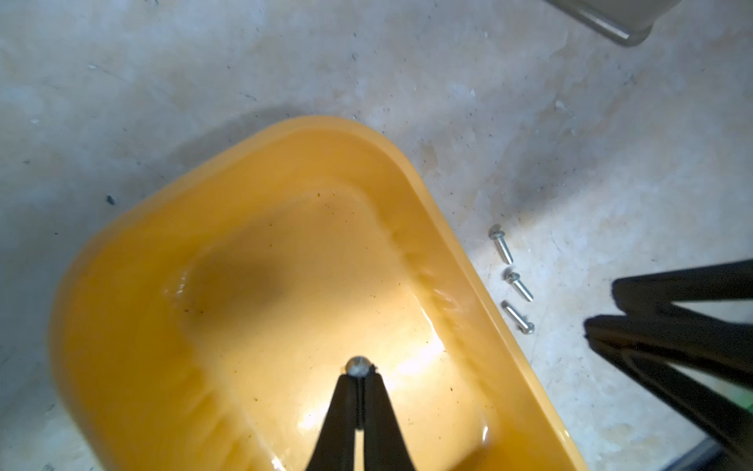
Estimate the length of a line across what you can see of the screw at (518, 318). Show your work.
Real size ≈ 3.0 cm
Edges: (502, 302), (532, 332)
Size in pixels = sqrt((532 - 502)^2 + (332 - 302)^2) = 42 px
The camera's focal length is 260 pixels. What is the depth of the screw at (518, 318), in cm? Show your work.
Depth = focal length * real size / size in pixels = 260 * 3.0 / 42 = 18.6 cm
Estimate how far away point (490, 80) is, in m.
0.194
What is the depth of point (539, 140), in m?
0.196
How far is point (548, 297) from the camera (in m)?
0.191
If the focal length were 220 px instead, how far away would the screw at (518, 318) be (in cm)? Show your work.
Depth = focal length * real size / size in pixels = 220 * 3.0 / 42 = 15.7 cm
